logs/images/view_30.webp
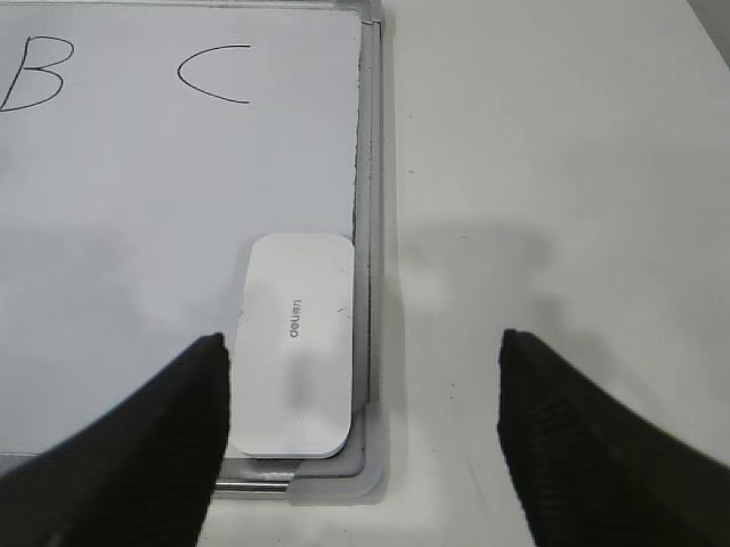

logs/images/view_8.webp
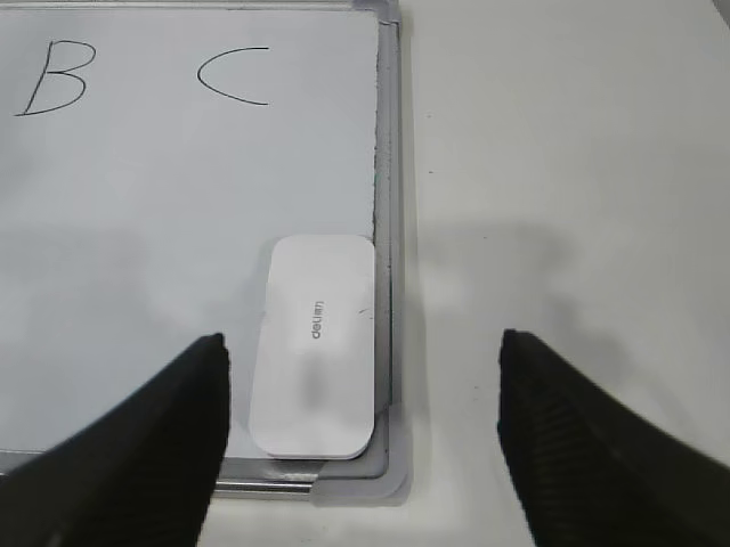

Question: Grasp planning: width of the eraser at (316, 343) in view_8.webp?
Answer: ~6.1 cm.

